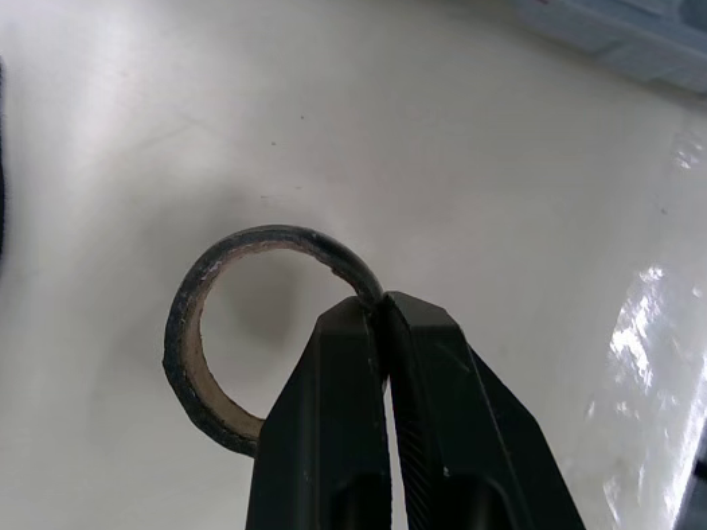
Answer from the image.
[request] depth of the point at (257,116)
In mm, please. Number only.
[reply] 109
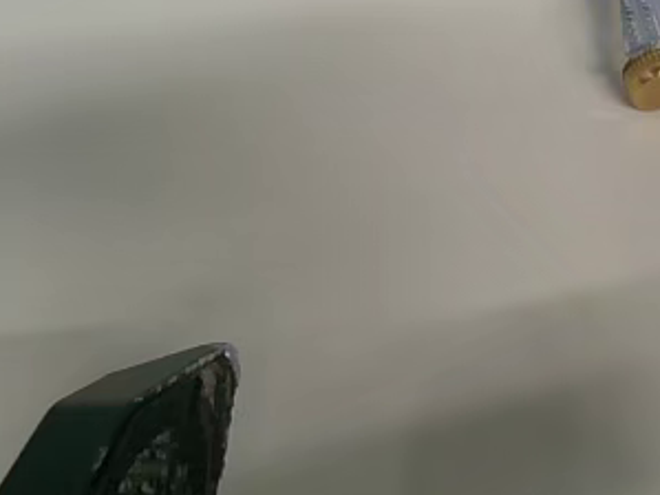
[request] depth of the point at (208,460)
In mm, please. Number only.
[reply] 94
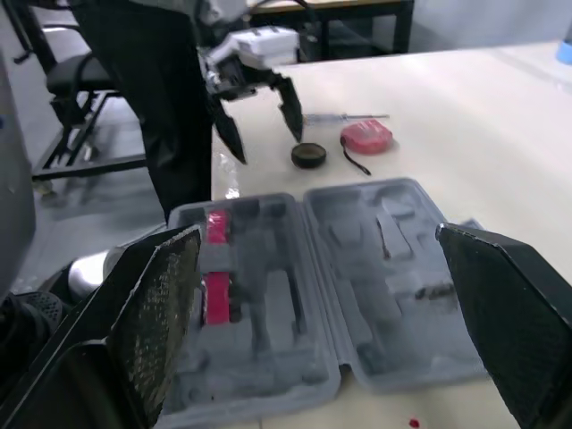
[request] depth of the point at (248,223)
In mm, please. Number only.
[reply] 339
